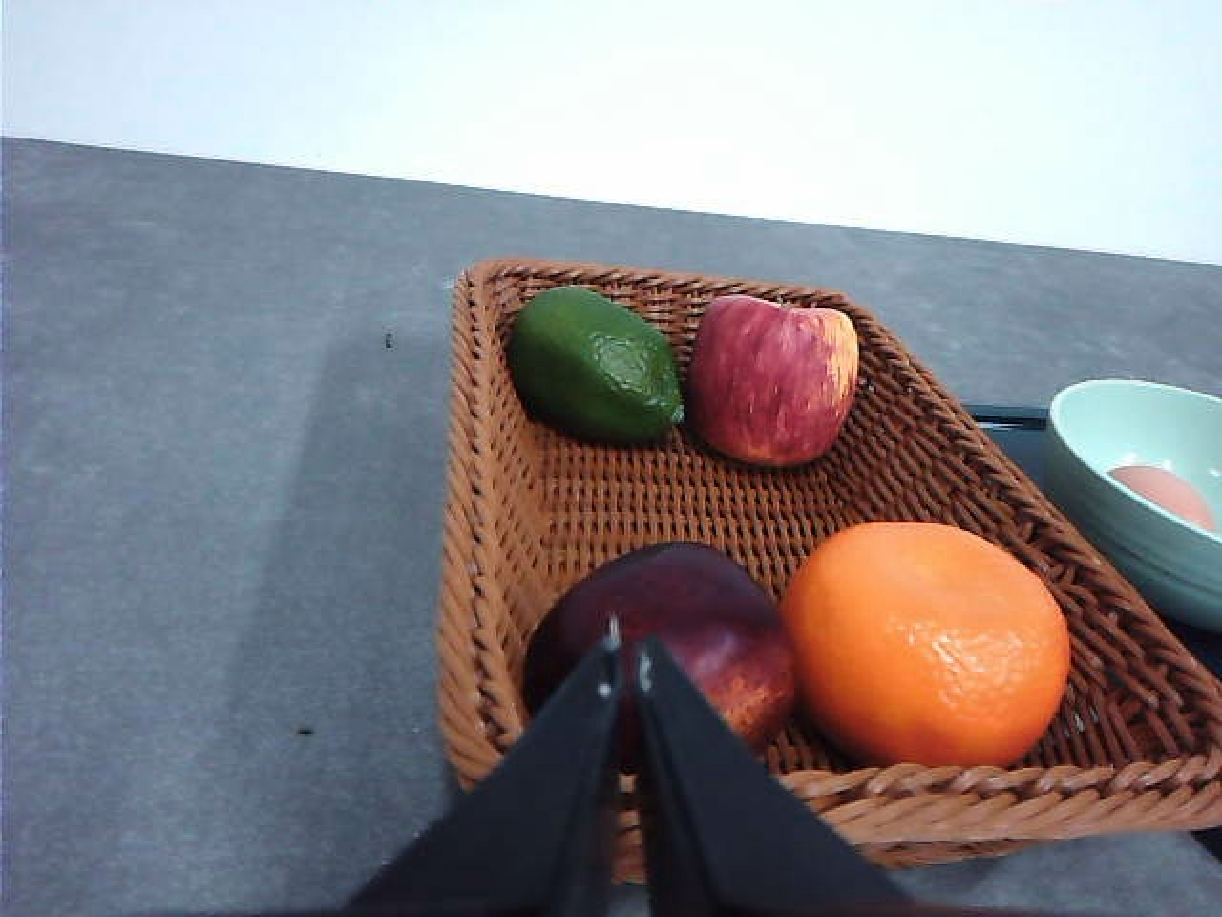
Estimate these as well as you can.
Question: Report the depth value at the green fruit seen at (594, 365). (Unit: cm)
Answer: Roughly 34.7 centimetres.

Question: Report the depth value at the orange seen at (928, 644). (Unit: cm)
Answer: Roughly 21.7 centimetres.

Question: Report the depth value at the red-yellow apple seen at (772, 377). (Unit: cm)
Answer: Roughly 33.9 centimetres.

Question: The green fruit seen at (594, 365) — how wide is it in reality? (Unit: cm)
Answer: I'd estimate 7.9 centimetres.

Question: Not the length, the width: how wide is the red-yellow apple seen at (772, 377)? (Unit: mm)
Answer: Probably around 69 millimetres.

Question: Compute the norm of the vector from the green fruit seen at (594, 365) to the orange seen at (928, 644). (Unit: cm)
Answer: About 17.9 centimetres.

